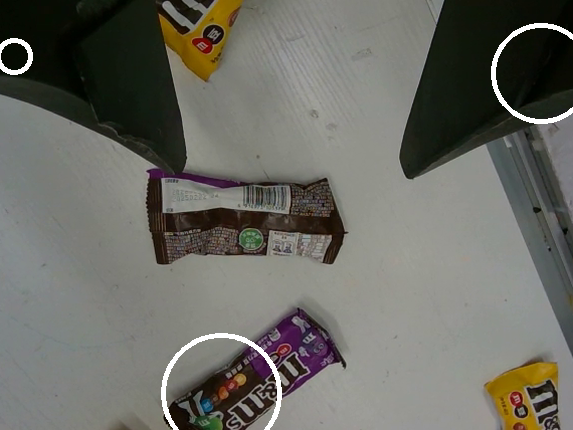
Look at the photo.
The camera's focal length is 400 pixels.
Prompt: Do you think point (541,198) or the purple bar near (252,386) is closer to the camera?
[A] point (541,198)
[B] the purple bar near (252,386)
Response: [B] the purple bar near (252,386)

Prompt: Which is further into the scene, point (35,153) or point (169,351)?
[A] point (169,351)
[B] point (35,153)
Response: [A] point (169,351)

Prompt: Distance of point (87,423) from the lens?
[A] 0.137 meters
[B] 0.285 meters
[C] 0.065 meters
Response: [B] 0.285 meters

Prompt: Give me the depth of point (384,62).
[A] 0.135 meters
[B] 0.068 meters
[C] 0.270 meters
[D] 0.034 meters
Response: [C] 0.270 meters

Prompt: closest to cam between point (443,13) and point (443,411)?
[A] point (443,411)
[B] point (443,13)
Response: [B] point (443,13)

